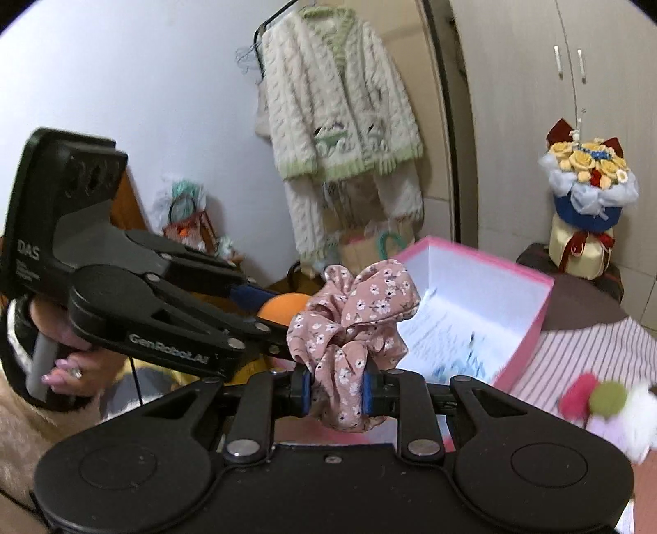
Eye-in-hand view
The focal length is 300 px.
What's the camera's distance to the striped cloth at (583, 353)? 31.1 centimeters
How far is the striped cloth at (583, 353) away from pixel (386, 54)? 111.0 centimeters
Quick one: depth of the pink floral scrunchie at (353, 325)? 13.3 centimeters
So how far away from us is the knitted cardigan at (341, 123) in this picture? 89.8 centimeters
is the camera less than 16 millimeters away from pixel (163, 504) no
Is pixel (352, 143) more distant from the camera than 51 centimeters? yes
